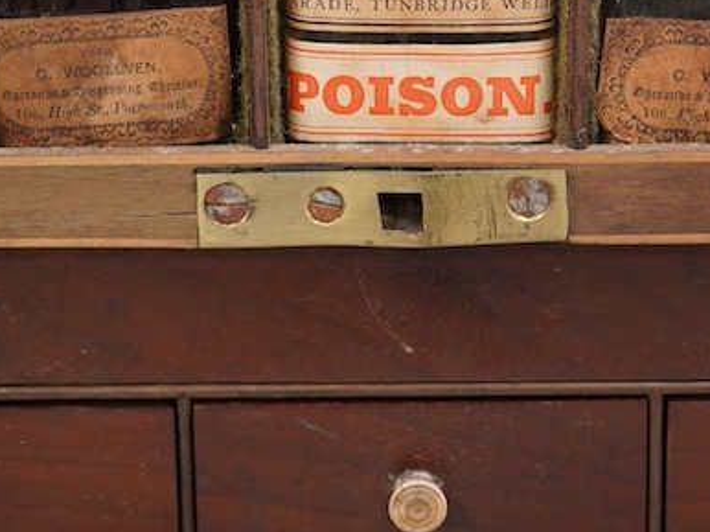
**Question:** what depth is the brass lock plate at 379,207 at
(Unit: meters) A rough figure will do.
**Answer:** 0.50

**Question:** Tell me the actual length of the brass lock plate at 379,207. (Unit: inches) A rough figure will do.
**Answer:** 3

